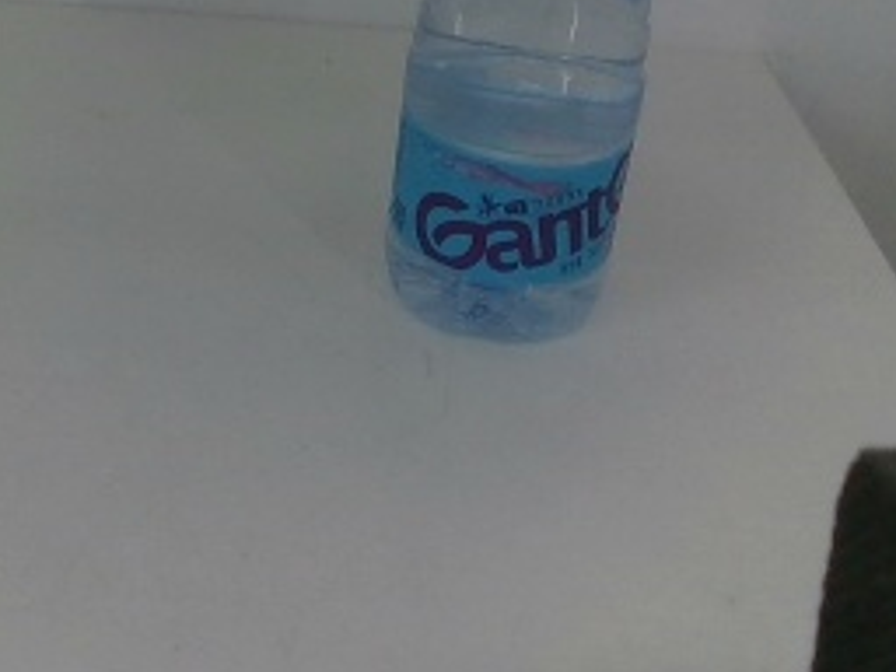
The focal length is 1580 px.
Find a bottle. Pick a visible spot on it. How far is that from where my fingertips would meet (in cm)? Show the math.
Where the fingertips would meet: pixel (333, 582), depth ≈ 11.9 cm
Bottle: pixel (526, 57), depth ≈ 40.6 cm
Ahead = object depth - fingertip depth = 40.6 - 11.9 = 28.7 cm
Right of the fingertips ≈ 6.7 cm
Down from the fingertips ≈ -5.7 cm
Distance = √(ahead² + right² + down²) = √(28.7² + 6.7² + (-5.7)²) = 30.0 cm
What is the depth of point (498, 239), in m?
0.425
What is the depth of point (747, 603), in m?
0.359
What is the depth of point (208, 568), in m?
0.355
